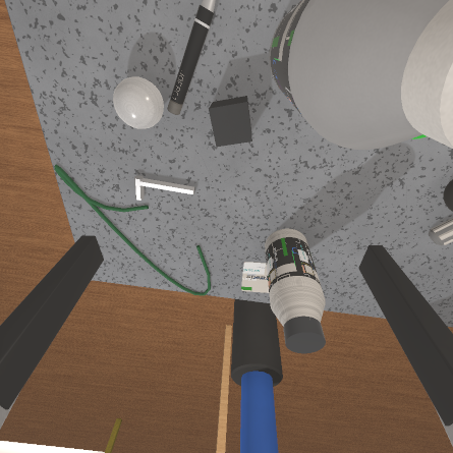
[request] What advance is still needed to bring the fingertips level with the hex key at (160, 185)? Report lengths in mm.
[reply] About 138 mm along the axis.
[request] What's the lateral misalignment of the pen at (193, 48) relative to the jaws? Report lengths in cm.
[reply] About 2.9 cm to the left.
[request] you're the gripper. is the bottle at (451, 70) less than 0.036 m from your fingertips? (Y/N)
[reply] N
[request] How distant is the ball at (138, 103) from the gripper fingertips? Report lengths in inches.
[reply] approx 5.3 in
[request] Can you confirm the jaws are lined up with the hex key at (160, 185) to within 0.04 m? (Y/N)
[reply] N
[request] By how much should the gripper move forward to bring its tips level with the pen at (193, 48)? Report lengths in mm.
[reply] The pen at (193, 48): 135 mm.
